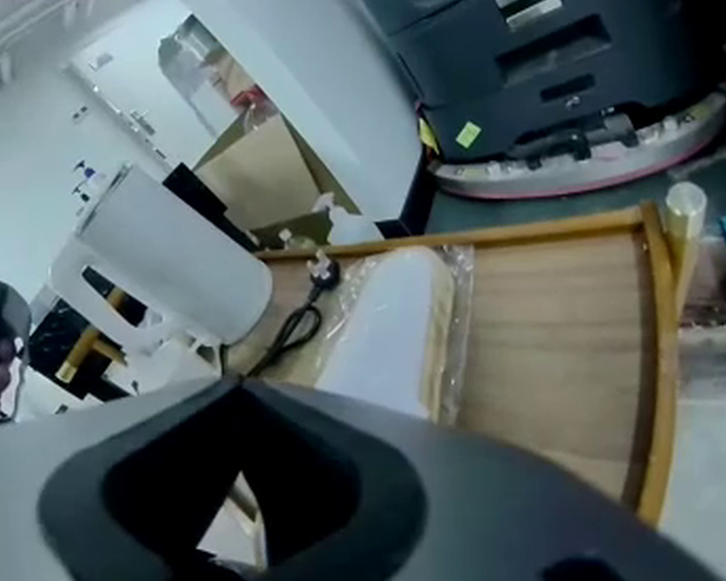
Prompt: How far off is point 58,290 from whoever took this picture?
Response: 23.5 cm

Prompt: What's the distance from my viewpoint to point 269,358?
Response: 34.8 cm

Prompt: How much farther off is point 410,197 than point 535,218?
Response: 13.8 cm

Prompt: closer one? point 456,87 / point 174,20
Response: Point 456,87

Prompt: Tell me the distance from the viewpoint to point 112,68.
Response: 198.2 cm

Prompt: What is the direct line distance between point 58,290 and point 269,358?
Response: 24.6 cm

